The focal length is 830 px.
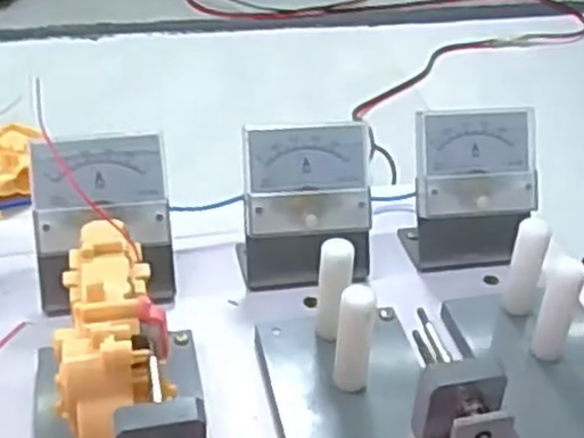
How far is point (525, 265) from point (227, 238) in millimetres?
156

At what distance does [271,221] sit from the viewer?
1.351 feet

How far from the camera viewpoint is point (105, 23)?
34.31 inches

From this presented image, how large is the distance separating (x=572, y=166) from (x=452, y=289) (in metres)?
0.30

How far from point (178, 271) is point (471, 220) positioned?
15.8cm

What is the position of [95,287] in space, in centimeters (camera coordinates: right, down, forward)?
(-7.0, 2.4, 29.5)

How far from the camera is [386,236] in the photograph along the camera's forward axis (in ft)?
1.54

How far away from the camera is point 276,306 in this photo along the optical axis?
0.42 meters

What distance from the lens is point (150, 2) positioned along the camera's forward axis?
93.1cm

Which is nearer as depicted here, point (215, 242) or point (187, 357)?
point (187, 357)

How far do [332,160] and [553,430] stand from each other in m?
0.17

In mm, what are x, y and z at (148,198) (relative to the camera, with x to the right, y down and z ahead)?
(-69, -10, 400)

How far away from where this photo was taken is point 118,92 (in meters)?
0.74

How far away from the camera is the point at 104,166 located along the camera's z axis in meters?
0.40

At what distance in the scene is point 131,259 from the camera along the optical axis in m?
0.33

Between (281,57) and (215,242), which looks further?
(281,57)

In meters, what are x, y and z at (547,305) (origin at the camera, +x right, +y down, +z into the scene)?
(0.114, 0.039, 0.368)

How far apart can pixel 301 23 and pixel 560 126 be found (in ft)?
0.99

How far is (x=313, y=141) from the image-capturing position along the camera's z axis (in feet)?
1.37

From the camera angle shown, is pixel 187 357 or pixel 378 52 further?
pixel 378 52

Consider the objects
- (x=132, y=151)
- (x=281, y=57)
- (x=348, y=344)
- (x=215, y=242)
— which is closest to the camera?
(x=348, y=344)

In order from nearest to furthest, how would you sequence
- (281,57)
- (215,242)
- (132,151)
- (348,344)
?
(348,344)
(132,151)
(215,242)
(281,57)

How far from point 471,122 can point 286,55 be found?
1.377 ft
